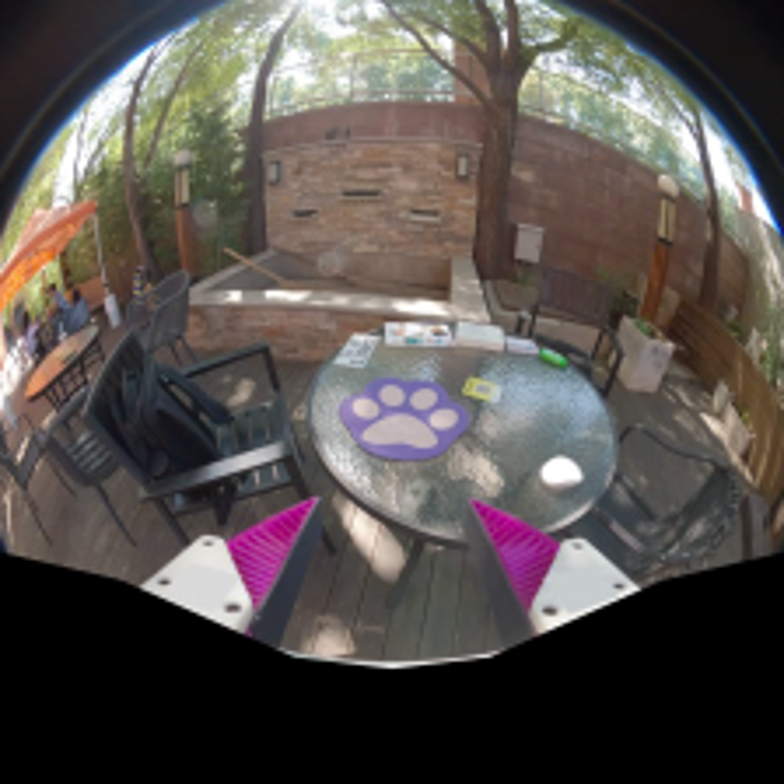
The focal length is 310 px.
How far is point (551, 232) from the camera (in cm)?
295.3
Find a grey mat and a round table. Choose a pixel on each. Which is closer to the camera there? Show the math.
Grey mat: pixel (414, 414), depth ≈ 65.8 cm
Round table: pixel (526, 474), depth ≈ 53.4 cm
Compare the depths: 53.4 < 65.8
Closer: round table
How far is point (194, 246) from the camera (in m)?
2.766
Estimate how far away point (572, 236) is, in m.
2.903
